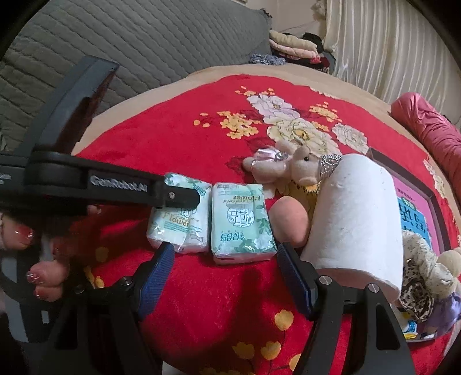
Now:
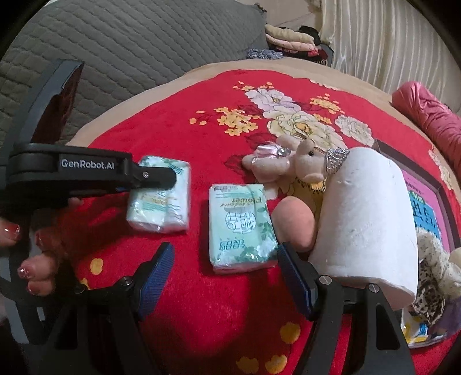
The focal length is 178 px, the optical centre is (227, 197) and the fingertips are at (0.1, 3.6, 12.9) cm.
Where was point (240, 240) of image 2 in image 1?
[240, 233]
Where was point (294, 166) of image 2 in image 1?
[291, 170]
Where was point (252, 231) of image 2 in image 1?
[251, 225]
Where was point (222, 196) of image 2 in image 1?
[224, 193]
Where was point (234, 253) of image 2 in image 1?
[234, 244]
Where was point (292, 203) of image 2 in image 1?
[288, 203]
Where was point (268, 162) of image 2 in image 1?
[266, 165]
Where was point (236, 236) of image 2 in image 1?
[236, 229]
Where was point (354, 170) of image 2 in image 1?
[346, 175]
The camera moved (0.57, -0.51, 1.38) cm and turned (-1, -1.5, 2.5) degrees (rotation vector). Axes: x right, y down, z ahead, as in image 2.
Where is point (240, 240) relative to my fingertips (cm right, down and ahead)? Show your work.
In image 1: (240, 233)
Lens distortion: small
With the camera's turn undone = (240, 233) rotated by (1, 1.5, -2.5) degrees = (246, 229)
Shift in y = 229 - 240 = -11 px
Pixels from centre = 229 - 197 = 32 px
Depth = (focal length · move down - pixels from centre · move ahead) / shift = (178 · (-0.51) - 32 · 1.38) / (-11) = (-90.78 - 44.16) / (-11) = -134.94 / (-11) = 12.3 cm
Right of the camera = (x - centre x) · depth / focal length = (240 - 227) · 12.3 / 178 = 0.9 cm
Down from the camera = (y - centre y) · depth / focal length = (240 - 197) · 12.3 / 178 = 3.0 cm
Offset = (right, down, depth) - fingertips = (0.9, 3.0, 12.3) - (0.1, 3.6, 12.9) = (0.8, -0.6, -0.6) cm
Between the fingers? yes
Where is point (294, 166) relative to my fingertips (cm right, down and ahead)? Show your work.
In image 1: (291, 170)
Lens distortion: small
With the camera's turn undone = (291, 170) rotated by (1, 1.5, -2.5) degrees = (295, 164)
Shift in y = 164 - 166 = -2 px, too small to triangulate
Estimated depth ≈ 16.2 cm
Right of the camera ≈ 6.5 cm
Down from the camera ≈ -2.9 cm
Offset = (right, down, depth) - fingertips = (6.5, -2.9, 16.2) - (0.1, 3.6, 12.9) = (6.4, -6.5, 3.3) cm
Between the fingers? no
